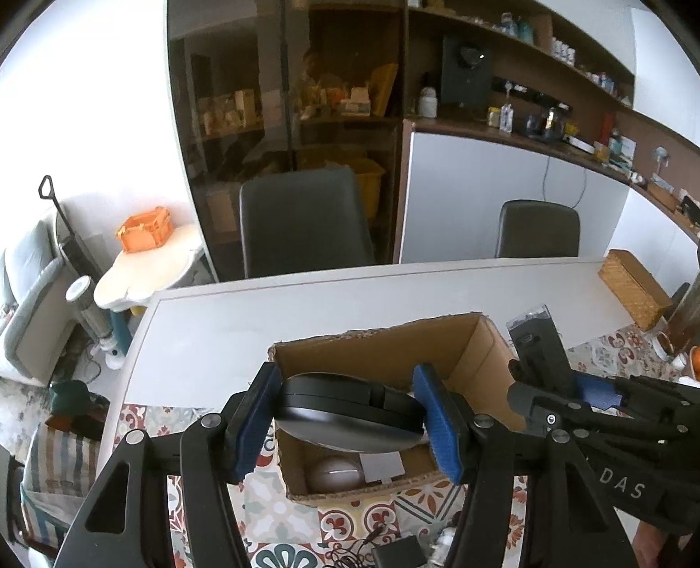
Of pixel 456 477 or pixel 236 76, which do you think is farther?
pixel 236 76

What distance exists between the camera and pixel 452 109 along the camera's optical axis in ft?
3.51

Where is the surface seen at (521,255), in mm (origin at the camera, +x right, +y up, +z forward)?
(469, 82, 657)

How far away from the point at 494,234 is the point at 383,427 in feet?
4.10

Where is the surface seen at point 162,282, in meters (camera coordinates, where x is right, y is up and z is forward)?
(-0.777, 0.014, 0.968)

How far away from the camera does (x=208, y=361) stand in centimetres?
41.4

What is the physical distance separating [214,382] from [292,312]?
0.632ft

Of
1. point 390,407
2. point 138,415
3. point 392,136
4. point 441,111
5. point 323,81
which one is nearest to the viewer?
point 390,407

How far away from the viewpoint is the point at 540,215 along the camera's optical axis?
2.084 feet

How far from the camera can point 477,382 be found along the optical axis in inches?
12.13

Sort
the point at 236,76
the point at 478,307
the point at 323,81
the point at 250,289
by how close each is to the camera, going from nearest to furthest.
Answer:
the point at 478,307, the point at 250,289, the point at 236,76, the point at 323,81

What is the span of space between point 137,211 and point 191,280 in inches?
26.79

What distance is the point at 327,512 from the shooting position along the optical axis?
0.810ft

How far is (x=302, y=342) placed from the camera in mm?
261

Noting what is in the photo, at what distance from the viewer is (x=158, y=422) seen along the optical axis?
317 millimetres

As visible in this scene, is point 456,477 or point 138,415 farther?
point 138,415

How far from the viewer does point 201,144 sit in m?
0.88

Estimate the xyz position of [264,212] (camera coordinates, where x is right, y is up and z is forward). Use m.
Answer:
(-0.259, 0.219, 0.799)

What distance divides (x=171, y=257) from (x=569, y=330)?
1474mm

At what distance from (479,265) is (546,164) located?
783mm

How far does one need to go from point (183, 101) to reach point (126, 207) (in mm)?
854

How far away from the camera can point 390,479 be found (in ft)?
0.87

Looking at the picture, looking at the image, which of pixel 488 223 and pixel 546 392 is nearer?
pixel 546 392
